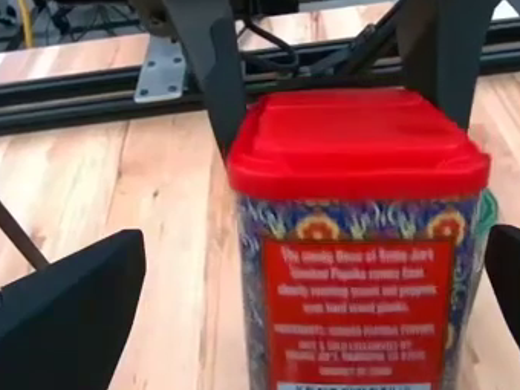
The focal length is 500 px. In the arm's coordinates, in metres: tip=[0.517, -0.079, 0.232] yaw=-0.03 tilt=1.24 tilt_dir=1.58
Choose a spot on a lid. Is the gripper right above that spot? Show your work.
Lid: at (354, 144)
Going straight down, the gripper lands at: (323, 249)
Gap right in the picture ≈ 0.006 m
Gap up in the picture ≈ -0.008 m (as if seen from straight overhead; perspective puts the point's pixel above the landing spot)
Picture right, in the arm's axes = (cos(yaw), sin(yaw)) = (cos(-0.03), sin(-0.03)) = (1.000, -0.030)
Picture up, in the arm's axes = (-sin(yaw), cos(yaw)) = (0.030, 1.000)
Move = gap right · picture right + gap up · picture up = 0.006 · (1.000, -0.030) + (-0.008) · (0.030, 1.000) = (0.006, -0.008) m
Target = tip + move = (0.517, -0.079) + (0.006, -0.008) = (0.523, -0.087) m
Length of the move = √(0.006² + (-0.008)²) = 0.010 m
Lined up (within 0.02 m)? 0.010 < 0.02, so yes
